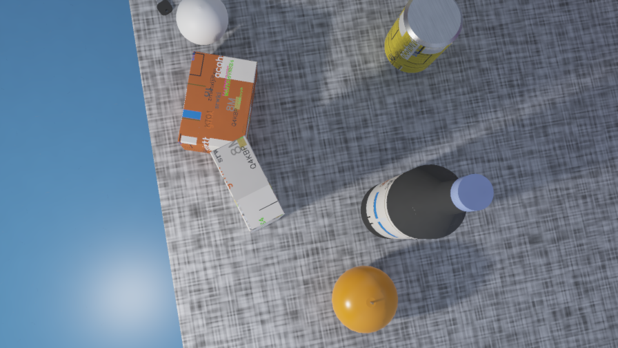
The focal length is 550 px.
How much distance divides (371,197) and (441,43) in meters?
0.204

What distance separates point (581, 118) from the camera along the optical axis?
785mm

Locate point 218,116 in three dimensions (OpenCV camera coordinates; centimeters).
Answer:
(-11.0, -7.0, 67.2)

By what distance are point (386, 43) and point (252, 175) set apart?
1.037 ft

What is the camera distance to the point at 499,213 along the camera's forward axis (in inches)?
29.83

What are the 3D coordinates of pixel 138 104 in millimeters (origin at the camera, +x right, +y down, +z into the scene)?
(-413, -169, 1338)

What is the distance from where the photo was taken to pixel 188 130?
666 mm

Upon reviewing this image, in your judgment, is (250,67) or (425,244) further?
(425,244)

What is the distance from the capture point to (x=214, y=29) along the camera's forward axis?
69.6 cm

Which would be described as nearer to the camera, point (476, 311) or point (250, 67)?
point (250, 67)

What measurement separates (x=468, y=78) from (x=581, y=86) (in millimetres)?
168

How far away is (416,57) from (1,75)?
3.510 feet

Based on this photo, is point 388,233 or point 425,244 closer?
point 388,233

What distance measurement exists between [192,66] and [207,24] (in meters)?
0.059

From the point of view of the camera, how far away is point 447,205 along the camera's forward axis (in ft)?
1.568

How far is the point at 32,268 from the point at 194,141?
828 mm

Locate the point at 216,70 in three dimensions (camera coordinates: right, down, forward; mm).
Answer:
(-114, -127, 678)

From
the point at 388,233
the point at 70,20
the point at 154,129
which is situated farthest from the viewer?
the point at 70,20

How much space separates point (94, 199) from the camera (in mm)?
1303

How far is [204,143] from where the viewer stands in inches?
26.23

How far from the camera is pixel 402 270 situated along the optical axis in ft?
2.415

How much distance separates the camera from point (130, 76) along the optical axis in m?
1.344

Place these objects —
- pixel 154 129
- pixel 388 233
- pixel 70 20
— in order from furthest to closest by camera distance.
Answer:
pixel 70 20
pixel 154 129
pixel 388 233
